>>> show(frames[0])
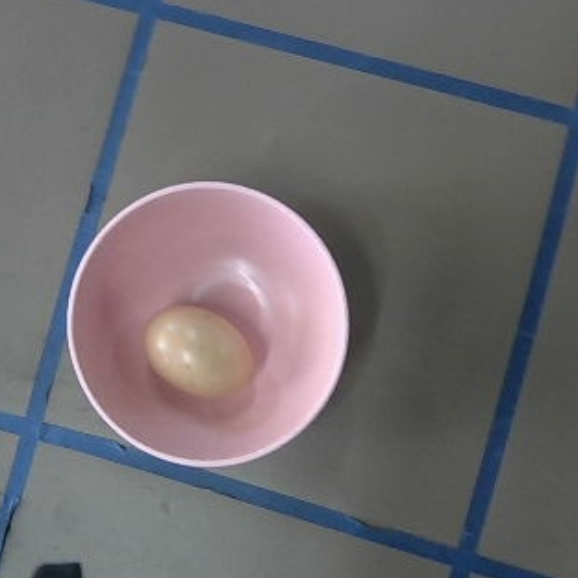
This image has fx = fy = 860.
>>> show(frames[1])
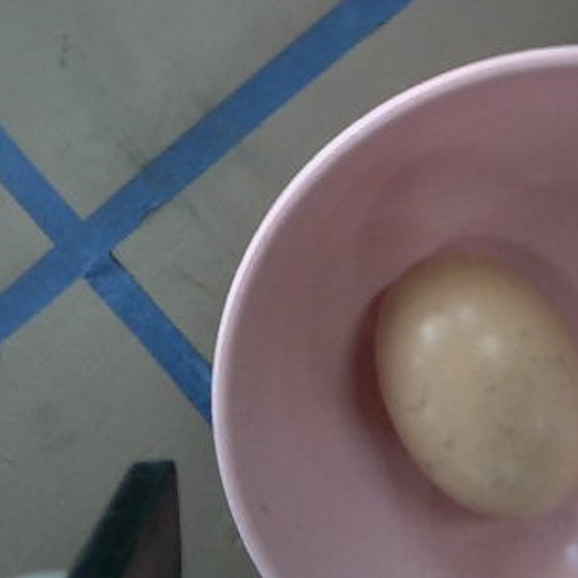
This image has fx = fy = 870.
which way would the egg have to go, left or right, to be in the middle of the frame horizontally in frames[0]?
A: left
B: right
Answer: B
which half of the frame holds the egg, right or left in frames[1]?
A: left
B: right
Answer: B
